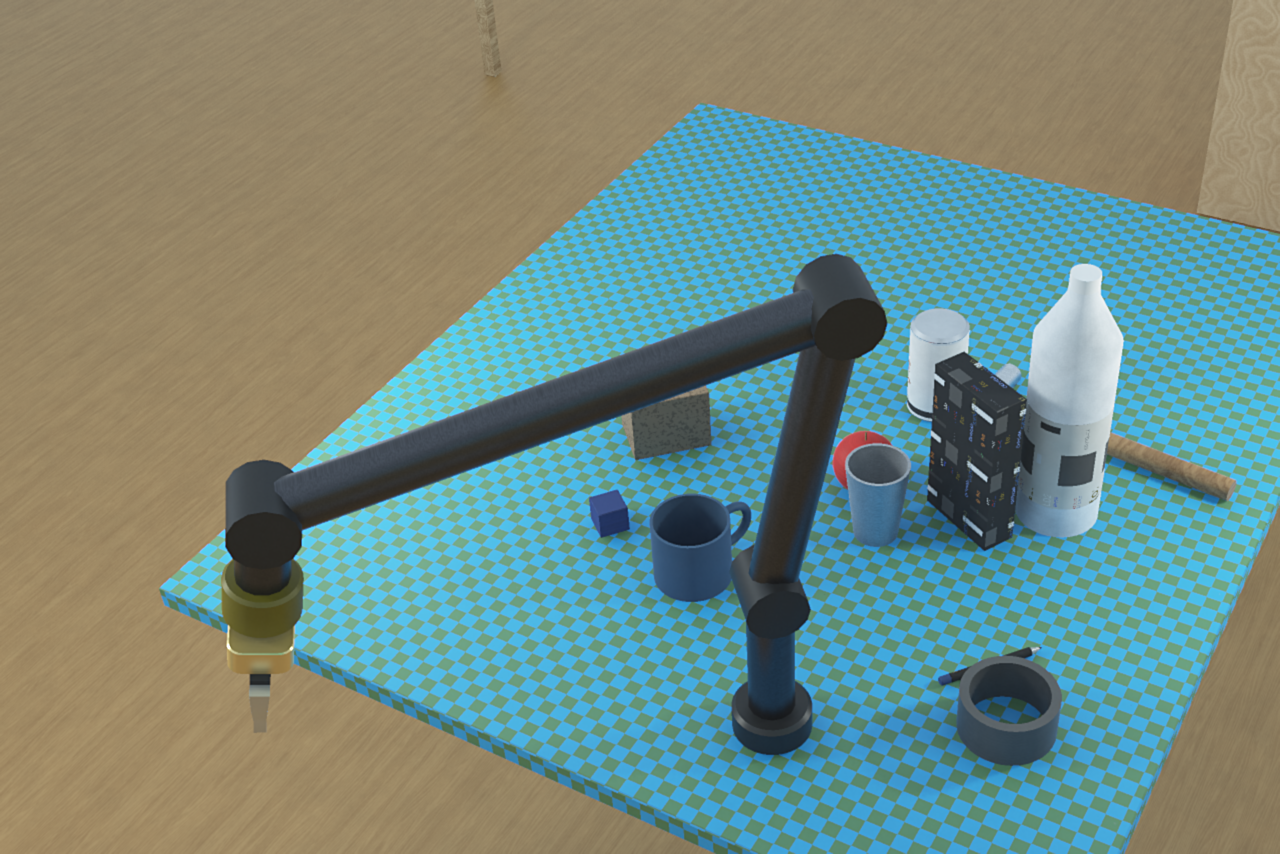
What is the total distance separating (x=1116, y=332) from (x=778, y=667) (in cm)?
48.4

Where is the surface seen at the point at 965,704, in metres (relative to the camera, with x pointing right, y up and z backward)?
(0.303, -0.258, -1.544)

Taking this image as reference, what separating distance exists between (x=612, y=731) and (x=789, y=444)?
400mm

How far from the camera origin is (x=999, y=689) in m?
1.605

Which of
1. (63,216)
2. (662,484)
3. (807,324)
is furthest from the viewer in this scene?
(63,216)

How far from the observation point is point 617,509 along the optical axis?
180.7cm

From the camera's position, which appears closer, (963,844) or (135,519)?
(963,844)

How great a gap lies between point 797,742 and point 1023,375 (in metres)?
0.643

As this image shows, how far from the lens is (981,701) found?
1608mm

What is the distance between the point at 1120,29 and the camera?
467.2cm

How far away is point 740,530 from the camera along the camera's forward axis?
1.777 meters

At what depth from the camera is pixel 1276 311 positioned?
2066 mm

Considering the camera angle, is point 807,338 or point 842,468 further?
point 842,468

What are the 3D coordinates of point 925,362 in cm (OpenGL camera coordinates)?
(32.5, 7.3, -188.7)

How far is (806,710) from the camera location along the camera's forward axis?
61.72 inches

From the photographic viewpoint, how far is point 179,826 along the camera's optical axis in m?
2.705

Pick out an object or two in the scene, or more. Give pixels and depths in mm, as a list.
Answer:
- box (975, 449): 1709 mm
- bottle (1069, 410): 1670 mm

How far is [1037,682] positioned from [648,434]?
0.544 m
